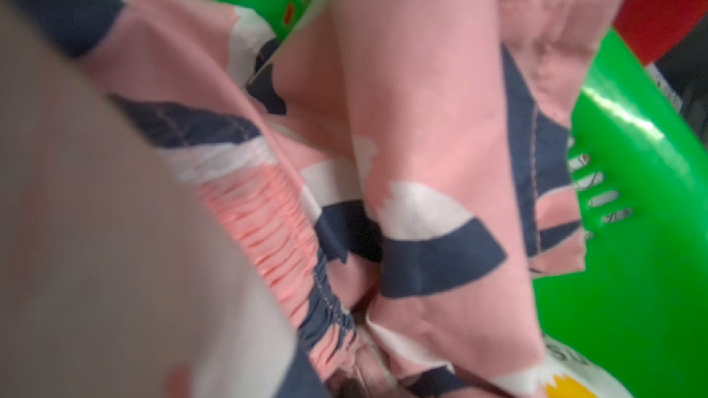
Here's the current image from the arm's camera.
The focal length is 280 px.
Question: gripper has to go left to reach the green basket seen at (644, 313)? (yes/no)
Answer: no

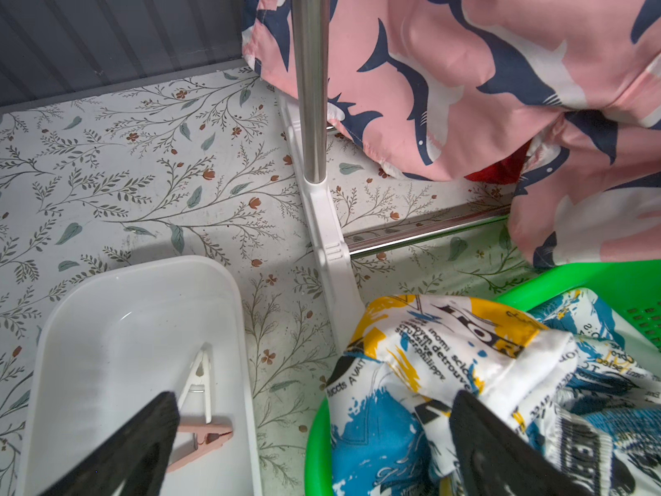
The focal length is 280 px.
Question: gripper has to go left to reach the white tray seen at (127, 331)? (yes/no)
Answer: yes

